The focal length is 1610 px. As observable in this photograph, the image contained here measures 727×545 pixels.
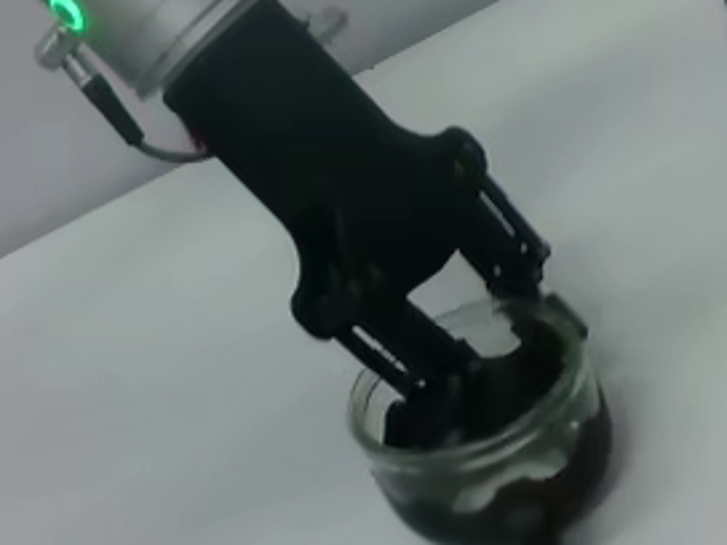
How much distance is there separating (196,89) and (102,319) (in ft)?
0.94

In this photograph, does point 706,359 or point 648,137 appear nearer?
point 706,359

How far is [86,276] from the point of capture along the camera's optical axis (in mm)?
761

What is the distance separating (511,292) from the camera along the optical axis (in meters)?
0.50

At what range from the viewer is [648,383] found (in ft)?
1.74

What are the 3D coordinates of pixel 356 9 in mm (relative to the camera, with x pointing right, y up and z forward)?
(-3, 136, 831)

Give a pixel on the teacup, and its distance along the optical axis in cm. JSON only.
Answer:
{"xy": [490, 447], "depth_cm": 45.9}

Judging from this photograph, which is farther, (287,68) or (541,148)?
(541,148)

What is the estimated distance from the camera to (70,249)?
78.9cm

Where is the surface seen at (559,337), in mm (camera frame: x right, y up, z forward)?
(59, -20, 481)

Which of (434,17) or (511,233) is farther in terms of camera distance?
(434,17)

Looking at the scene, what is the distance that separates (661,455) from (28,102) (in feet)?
1.37

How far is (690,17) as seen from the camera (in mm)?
722

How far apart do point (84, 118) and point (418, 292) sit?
256mm

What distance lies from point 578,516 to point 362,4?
409 millimetres

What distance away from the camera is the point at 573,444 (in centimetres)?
46.8

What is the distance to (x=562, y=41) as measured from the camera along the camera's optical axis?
75.3 centimetres

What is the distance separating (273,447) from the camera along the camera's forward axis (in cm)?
58.7
